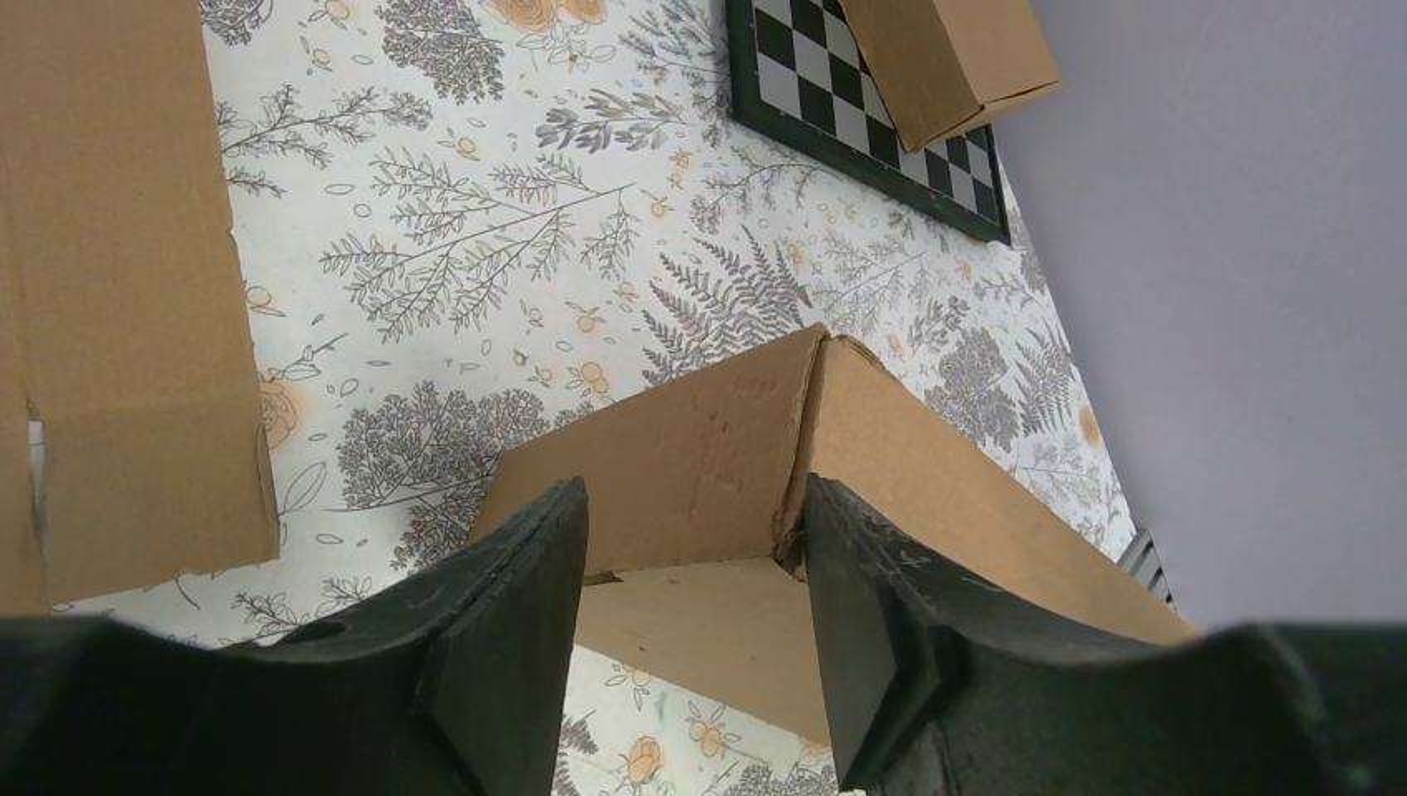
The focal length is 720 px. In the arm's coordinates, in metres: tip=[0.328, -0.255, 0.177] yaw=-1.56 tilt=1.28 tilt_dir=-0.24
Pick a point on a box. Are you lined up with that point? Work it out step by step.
Box: pixel (696, 456)
Spot straight below the gripper: (423, 559)
Gap right in the picture ≈ 0.024 m
Gap up in the picture ≈ 0.018 m
Picture right, in the arm's axes = (cos(yaw), sin(yaw)) = (cos(-1.56), sin(-1.56)) = (0.011, -1.000)
Picture up, in the arm's axes = (-sin(yaw), cos(yaw)) = (1.000, 0.011)
Move = gap right * picture right + gap up * picture up = 0.024 * (0.011, -1.000) + 0.018 * (1.000, 0.011) = (0.018, -0.024) m
New position = tip + move = (0.328, -0.255) + (0.018, -0.024) = (0.346, -0.279) m
Length of the move = sqrt(0.018^2 + (-0.024)^2) = 0.030 m
Lined up (within 0.02 m)? 0.030 >= 0.02, so no
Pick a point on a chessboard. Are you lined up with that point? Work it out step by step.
Chessboard: pixel (808, 100)
Spot straight below the gripper: (423, 559)
Gap right in the picture ≈ 0.203 m
Gap up in the picture ≈ 0.312 m
Picture right, in the arm's axes = (cos(yaw), sin(yaw)) = (cos(-1.56), sin(-1.56)) = (0.011, -1.000)
Picture up, in the arm's axes = (-sin(yaw), cos(yaw)) = (1.000, 0.011)
Move = gap right * picture right + gap up * picture up = 0.203 * (0.011, -1.000) + 0.312 * (1.000, 0.011) = (0.314, -0.200) m
New position = tip + move = (0.328, -0.255) + (0.314, -0.200) = (0.642, -0.455) m
Length of the move = sqrt(0.314^2 + (-0.200)^2) = 0.372 m
Lined up (within 0.02 m)? 0.372 >= 0.02, so no
